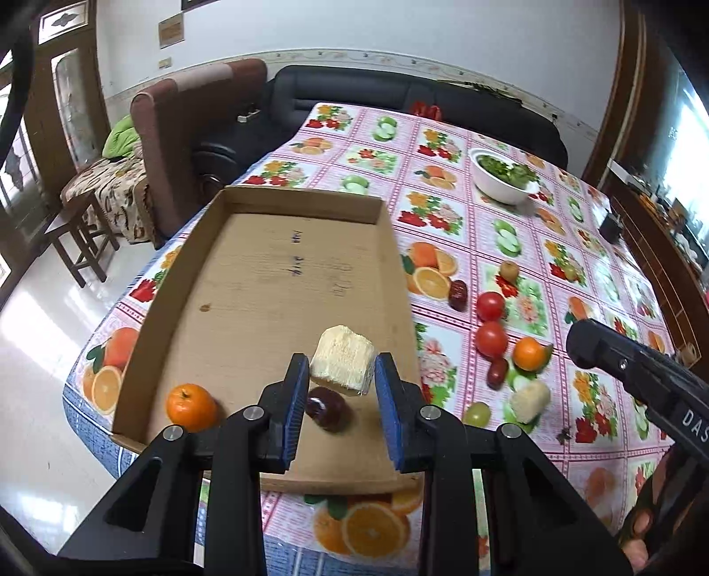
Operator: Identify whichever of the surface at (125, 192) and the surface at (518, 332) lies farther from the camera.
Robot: the surface at (125, 192)
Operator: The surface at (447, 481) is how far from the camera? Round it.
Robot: 5 centimetres
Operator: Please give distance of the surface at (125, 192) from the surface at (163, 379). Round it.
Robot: 158 centimetres
